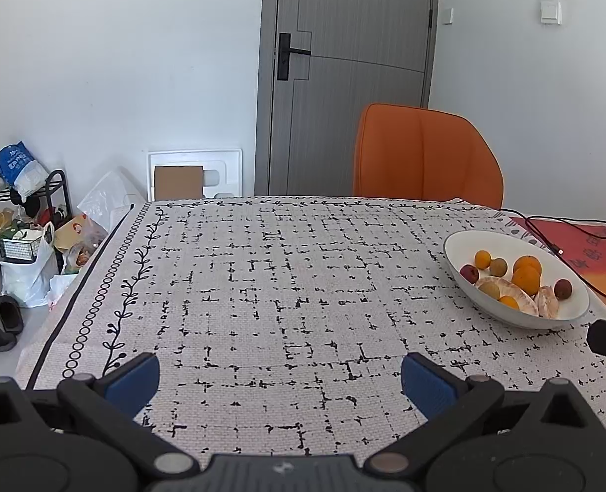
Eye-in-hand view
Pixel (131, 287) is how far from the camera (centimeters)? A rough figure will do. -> 36 cm
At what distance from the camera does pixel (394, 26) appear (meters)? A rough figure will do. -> 1.58 m
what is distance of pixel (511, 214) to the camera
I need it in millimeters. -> 698 mm
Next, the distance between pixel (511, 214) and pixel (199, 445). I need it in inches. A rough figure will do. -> 29 in
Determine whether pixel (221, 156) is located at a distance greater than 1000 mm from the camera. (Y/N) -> Y
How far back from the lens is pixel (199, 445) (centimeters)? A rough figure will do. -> 21 cm
